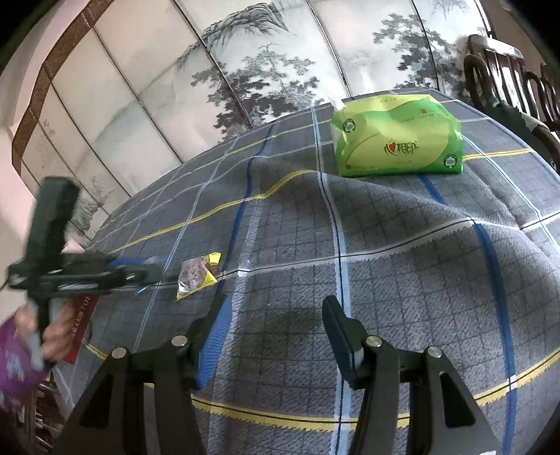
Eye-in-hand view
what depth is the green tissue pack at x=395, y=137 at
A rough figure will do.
6 inches
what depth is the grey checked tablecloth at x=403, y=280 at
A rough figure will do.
5 inches
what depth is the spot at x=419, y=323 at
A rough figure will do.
4 inches
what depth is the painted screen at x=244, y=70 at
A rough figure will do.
28 inches
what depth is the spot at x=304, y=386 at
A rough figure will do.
4 inches
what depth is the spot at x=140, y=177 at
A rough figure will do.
45 inches
